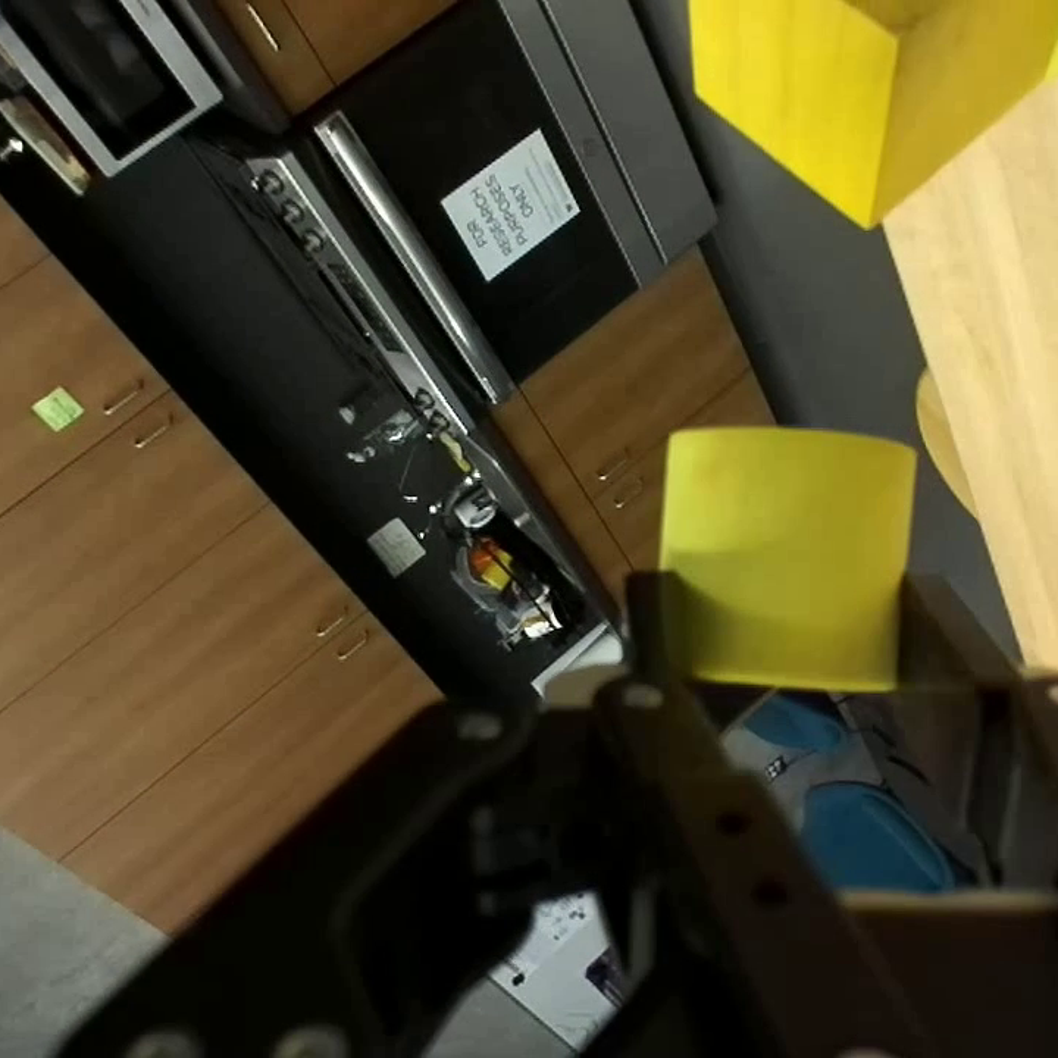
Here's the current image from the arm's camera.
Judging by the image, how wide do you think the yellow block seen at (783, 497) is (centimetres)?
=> 3.6
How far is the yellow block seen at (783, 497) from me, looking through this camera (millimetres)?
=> 155
